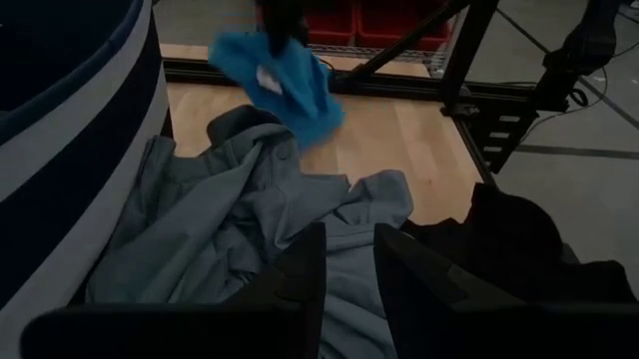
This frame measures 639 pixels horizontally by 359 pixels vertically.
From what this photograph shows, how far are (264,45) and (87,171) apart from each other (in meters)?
0.288

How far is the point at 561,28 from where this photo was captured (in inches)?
134.33

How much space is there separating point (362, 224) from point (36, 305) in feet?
0.913

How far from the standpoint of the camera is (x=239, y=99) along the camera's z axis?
650 mm

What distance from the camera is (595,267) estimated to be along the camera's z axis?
0.979 feet

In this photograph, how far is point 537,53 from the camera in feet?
9.462

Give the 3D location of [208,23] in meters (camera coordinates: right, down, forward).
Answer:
(-0.866, -1.215, 2.445)

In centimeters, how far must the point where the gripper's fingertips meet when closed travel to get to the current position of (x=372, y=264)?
20.5

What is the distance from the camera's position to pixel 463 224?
0.378m

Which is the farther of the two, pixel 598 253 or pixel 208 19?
pixel 208 19

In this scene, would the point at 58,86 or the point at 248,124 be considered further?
the point at 248,124

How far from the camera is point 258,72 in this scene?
45.0cm

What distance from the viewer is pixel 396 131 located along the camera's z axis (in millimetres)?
621

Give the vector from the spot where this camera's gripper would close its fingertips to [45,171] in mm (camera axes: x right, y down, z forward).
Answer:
(-179, -26, 86)

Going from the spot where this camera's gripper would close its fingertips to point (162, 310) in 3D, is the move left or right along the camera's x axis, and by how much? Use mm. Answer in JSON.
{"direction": "left", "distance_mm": 28}

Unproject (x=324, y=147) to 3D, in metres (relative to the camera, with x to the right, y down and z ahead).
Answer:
(0.005, -0.062, 0.566)

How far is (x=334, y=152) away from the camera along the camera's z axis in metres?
0.559

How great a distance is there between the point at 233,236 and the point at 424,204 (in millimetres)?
295

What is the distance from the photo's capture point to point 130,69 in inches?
10.67

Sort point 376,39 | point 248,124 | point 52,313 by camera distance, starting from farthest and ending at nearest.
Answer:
point 376,39 → point 248,124 → point 52,313

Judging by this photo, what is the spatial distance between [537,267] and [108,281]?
0.384 m

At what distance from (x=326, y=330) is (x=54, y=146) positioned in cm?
23.8

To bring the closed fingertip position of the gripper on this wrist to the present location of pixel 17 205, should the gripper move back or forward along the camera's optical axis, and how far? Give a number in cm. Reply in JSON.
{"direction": "forward", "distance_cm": 7.3}

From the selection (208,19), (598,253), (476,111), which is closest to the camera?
(476,111)

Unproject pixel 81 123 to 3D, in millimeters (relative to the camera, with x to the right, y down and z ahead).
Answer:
(-162, -40, 215)

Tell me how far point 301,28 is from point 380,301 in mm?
500
